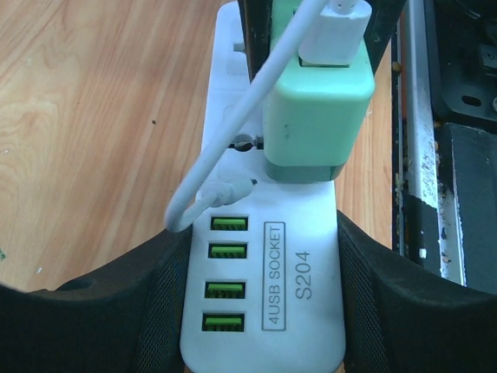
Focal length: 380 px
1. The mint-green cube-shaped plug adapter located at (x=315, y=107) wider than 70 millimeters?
No
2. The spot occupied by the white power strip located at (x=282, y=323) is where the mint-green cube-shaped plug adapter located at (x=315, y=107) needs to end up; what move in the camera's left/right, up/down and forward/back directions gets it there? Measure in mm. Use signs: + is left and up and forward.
(8, -61, 16)
